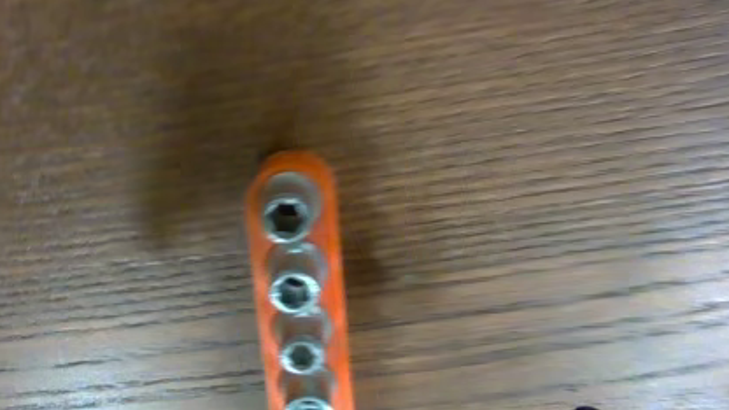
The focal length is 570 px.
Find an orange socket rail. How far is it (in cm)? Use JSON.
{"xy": [290, 197], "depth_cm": 9.1}
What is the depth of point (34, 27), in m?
0.104
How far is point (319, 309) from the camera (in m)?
0.103
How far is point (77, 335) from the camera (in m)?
0.126
